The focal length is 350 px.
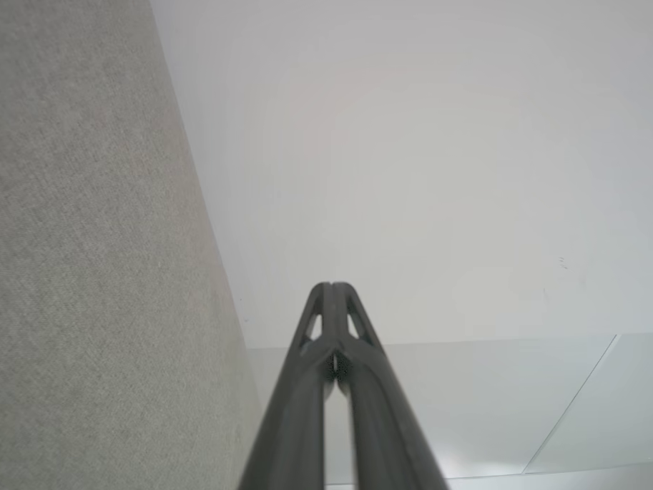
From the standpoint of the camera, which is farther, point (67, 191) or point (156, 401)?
point (156, 401)

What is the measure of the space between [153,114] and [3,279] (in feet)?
0.626

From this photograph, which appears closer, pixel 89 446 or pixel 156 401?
pixel 89 446

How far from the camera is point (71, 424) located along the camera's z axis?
0.189m

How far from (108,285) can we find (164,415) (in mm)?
131

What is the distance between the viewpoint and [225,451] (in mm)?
438

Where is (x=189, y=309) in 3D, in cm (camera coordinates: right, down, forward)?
(-13.4, 6.3, 34.7)

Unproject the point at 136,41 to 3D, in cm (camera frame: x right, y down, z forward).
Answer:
(-15.3, -16.4, 27.6)

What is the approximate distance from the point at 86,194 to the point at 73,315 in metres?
0.069

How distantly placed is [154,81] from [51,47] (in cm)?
12.6

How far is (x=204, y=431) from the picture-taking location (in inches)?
14.56

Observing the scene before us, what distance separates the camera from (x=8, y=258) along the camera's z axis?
0.154m

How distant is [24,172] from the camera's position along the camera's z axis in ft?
0.533

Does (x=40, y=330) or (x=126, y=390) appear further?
(x=126, y=390)

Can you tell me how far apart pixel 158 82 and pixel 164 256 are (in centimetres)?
15.6

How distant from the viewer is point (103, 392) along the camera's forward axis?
0.702 ft

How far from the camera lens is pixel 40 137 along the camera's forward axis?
17.2 centimetres

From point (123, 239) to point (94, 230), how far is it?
2.9 cm

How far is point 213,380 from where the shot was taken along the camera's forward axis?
0.403 meters

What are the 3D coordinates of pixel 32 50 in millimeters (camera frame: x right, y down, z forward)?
(-146, -97, 168)

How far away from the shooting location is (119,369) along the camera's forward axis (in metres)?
0.230
